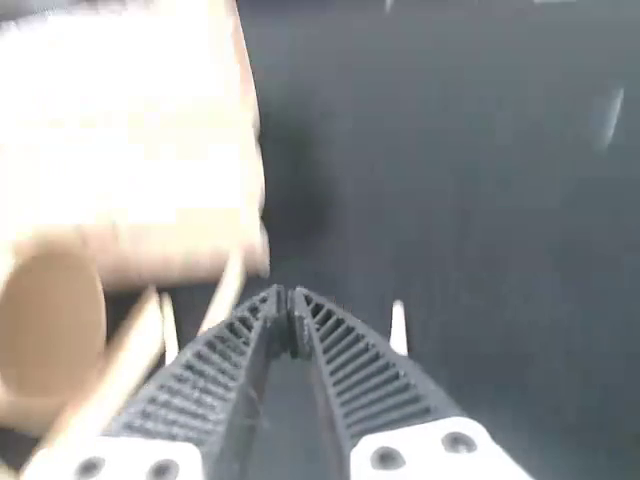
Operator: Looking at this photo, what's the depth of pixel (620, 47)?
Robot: about 13.1 inches
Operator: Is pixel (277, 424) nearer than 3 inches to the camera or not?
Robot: no
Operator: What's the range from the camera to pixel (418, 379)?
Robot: about 3.7 inches
